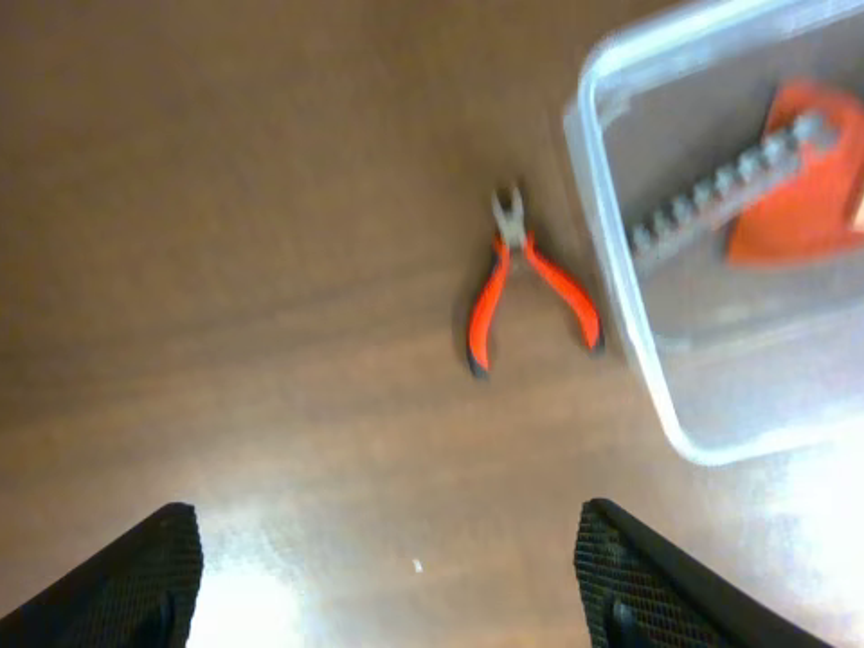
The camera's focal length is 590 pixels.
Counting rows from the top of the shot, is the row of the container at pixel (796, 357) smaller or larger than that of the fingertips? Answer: smaller
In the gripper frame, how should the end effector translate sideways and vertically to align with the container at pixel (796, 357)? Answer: right by 24.0 cm; down by 9.7 cm
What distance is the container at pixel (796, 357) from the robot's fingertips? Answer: roughly 34.7 cm
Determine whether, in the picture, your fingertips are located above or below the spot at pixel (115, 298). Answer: below
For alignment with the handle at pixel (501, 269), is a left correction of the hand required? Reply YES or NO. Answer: NO
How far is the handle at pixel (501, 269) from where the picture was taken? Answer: roughly 34.2 cm
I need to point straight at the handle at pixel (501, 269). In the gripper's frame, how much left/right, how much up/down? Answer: right by 6.3 cm; down by 4.9 cm
